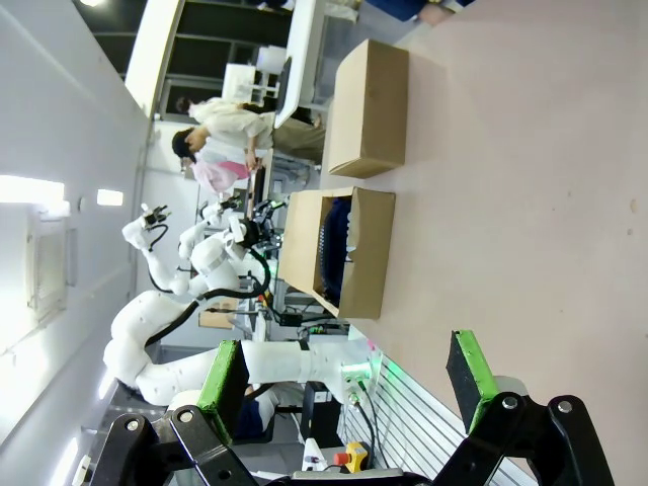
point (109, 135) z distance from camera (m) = 3.45
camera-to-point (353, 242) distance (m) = 0.66
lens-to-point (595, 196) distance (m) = 0.28
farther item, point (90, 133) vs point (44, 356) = point (90, 133)
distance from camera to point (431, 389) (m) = 0.50
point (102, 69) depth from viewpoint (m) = 2.82
